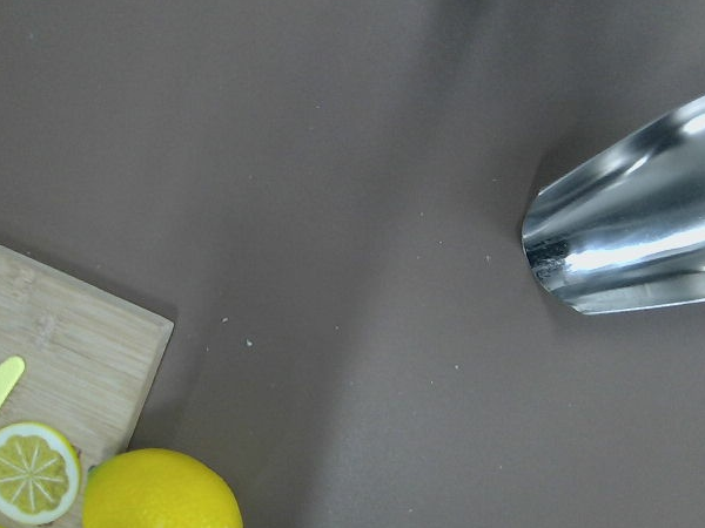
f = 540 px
Is the camera more than 6 inches away from point 210,246? Return a boolean.
True
9 inches — is point 509,479 closer than that to the camera? Return a boolean.
False
what depth is point 282,373 at
12.4 inches.
Checking: how far is point 445,347 from my camera right now?
12.1 inches.
Could you estimate how far point 229,434 is from the camera?
12.6 inches.
How far is point 197,441 from where the picture was taken?
12.6 inches.
Depth of point 417,180 from the viewer?
11.9 inches.
